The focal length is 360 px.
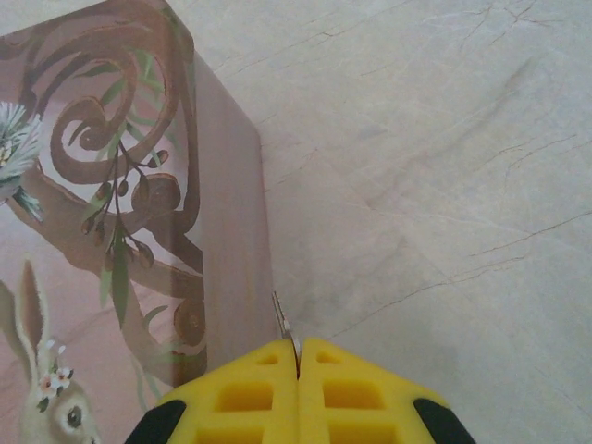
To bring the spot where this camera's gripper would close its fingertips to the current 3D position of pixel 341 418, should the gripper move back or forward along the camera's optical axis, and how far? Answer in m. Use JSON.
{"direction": "back", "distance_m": 0.033}

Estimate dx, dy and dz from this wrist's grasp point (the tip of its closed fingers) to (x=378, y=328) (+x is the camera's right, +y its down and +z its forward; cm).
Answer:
(3.5, 1.0, 6.1)

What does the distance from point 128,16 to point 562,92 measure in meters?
0.172

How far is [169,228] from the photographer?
9.8cm

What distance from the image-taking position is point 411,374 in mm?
147

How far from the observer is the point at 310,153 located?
6.98 inches

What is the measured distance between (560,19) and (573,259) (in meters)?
0.106

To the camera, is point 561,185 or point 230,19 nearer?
point 561,185

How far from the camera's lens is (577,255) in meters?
0.140

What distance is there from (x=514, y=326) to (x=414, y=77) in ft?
0.385

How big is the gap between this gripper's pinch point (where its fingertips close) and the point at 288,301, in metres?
0.073

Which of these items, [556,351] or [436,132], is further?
[436,132]

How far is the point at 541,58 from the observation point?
0.158 meters

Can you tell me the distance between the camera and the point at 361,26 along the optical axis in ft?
0.603

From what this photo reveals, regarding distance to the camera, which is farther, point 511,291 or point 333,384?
point 511,291

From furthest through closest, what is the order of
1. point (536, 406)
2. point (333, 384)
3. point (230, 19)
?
point (230, 19)
point (536, 406)
point (333, 384)

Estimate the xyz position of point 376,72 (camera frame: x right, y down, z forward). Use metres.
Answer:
(0.041, -0.074, 0.177)

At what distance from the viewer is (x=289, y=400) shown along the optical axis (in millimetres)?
64

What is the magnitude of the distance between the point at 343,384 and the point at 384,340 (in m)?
0.087

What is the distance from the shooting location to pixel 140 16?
0.375 ft

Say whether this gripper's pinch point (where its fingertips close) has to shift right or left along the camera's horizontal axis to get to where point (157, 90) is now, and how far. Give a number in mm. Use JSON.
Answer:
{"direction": "left", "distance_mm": 42}

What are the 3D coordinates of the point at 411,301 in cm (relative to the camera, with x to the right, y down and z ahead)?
(5.0, 3.3, 15.3)

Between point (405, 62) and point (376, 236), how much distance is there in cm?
8.6

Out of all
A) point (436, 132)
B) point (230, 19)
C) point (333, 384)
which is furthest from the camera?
point (230, 19)

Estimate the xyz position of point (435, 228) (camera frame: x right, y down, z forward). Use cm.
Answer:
(6.2, 0.2, 15.6)

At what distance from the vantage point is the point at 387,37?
179 millimetres

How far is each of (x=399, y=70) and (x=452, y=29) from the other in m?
0.031
